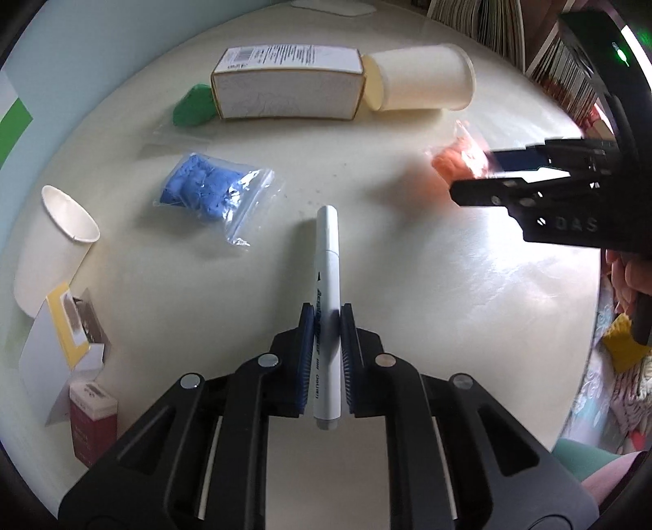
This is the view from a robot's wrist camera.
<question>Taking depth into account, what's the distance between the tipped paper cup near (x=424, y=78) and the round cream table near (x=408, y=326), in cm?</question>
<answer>18.3 centimeters.</answer>
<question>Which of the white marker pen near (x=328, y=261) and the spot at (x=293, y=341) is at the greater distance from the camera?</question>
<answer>The white marker pen near (x=328, y=261).</answer>
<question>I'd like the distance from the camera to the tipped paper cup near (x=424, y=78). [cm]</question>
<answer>14.9 centimeters.</answer>
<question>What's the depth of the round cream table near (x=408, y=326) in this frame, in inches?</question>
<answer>5.5 inches.</answer>
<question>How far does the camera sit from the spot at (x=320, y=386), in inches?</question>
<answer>4.0 inches.</answer>
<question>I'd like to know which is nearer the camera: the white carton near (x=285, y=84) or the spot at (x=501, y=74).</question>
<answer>The white carton near (x=285, y=84).</answer>
